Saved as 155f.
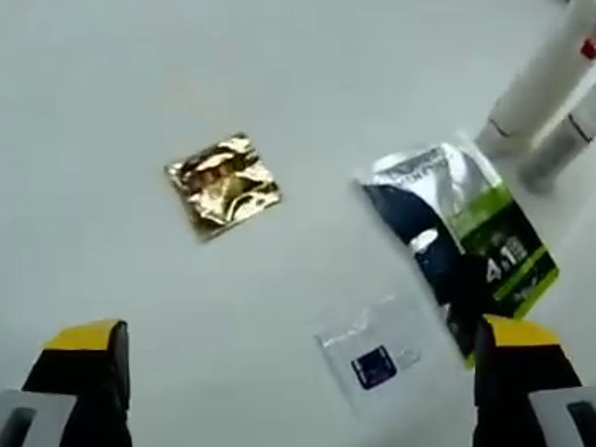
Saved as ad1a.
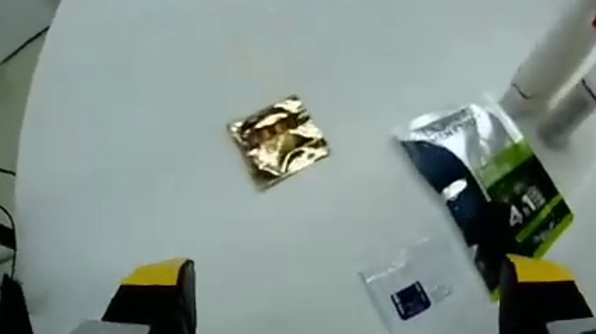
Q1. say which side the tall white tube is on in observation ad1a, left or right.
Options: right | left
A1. right

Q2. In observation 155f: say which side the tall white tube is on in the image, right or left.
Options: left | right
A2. right

